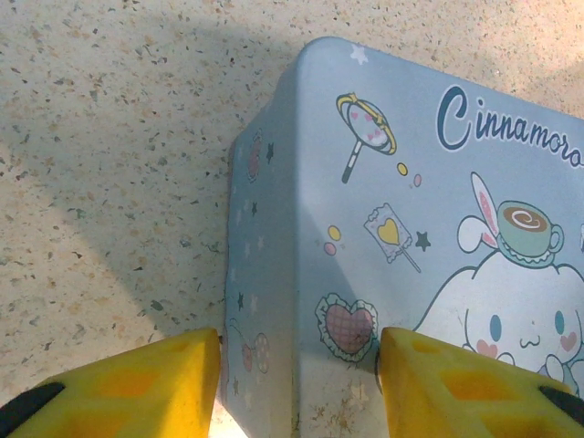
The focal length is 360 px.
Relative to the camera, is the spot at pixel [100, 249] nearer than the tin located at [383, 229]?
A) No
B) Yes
A

